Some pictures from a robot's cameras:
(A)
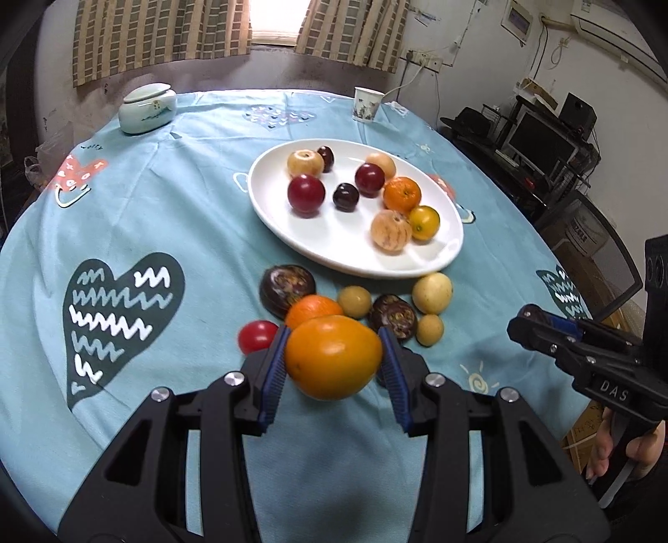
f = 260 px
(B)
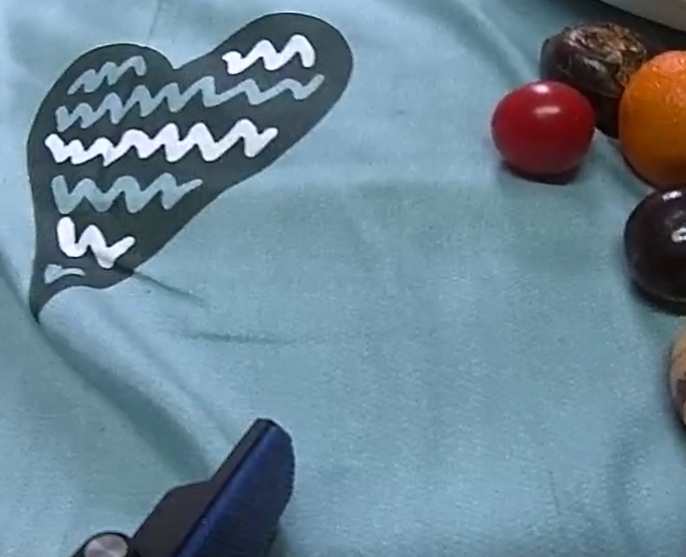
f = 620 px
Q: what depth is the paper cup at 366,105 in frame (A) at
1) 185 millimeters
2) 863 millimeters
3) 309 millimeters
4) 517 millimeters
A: 4
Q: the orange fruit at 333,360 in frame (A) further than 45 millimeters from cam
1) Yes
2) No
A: 1
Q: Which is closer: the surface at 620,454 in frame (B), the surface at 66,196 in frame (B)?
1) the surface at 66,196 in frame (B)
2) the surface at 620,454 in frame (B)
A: 2
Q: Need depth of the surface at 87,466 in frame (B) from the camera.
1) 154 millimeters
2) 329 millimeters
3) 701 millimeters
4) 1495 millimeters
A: 1
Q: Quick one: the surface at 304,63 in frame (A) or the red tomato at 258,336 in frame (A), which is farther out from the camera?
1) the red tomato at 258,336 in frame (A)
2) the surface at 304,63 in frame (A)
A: 2
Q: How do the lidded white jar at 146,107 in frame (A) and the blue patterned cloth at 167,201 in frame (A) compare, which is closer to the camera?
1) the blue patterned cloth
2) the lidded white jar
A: 1
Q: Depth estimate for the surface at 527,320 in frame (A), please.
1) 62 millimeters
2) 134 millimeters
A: 2
